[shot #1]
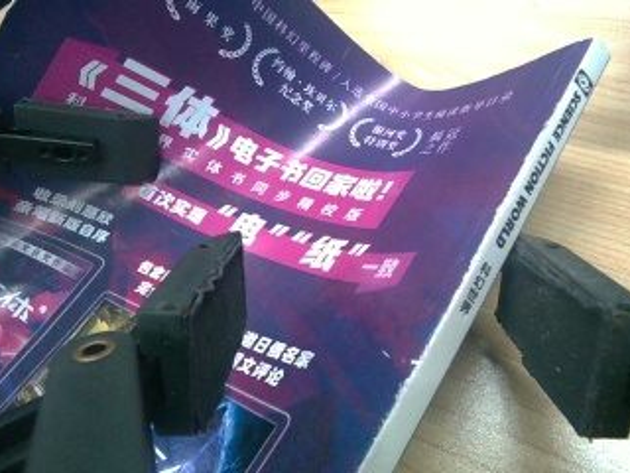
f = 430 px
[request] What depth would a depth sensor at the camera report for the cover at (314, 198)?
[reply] around 14.6 centimetres
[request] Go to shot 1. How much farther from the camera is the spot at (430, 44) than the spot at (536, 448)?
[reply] around 9.8 centimetres
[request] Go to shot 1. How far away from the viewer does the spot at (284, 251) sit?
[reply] around 13.4 centimetres
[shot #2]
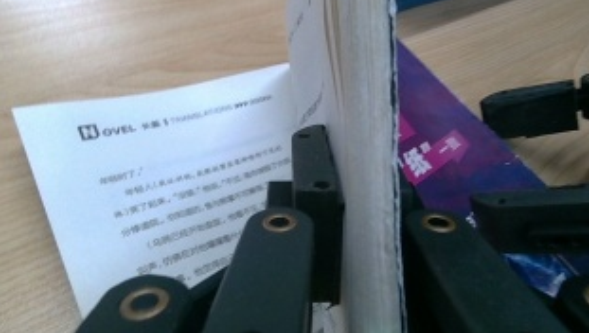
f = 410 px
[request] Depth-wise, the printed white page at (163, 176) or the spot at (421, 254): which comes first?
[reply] the spot at (421, 254)
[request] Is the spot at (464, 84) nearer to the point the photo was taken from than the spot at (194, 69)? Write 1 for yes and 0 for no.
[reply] 0
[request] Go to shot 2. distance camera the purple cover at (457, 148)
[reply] around 18.3 centimetres
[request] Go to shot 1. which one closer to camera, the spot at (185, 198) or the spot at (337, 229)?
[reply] the spot at (337, 229)
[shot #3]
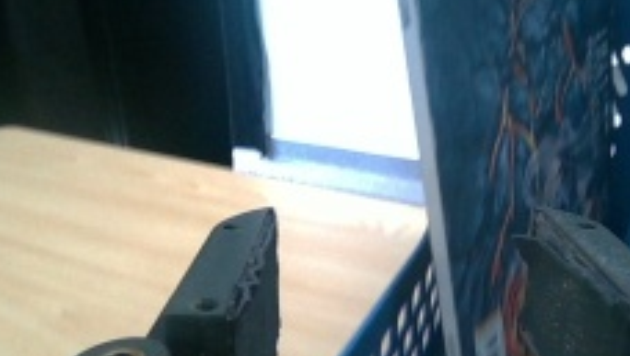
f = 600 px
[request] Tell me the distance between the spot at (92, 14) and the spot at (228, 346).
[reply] around 156.6 centimetres
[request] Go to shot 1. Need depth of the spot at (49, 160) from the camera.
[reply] around 13.6 centimetres
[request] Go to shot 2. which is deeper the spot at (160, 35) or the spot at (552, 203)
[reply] the spot at (160, 35)
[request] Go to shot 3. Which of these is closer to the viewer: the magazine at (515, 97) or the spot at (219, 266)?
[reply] the spot at (219, 266)
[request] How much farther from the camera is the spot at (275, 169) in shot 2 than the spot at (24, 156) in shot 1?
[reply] 3.4 centimetres
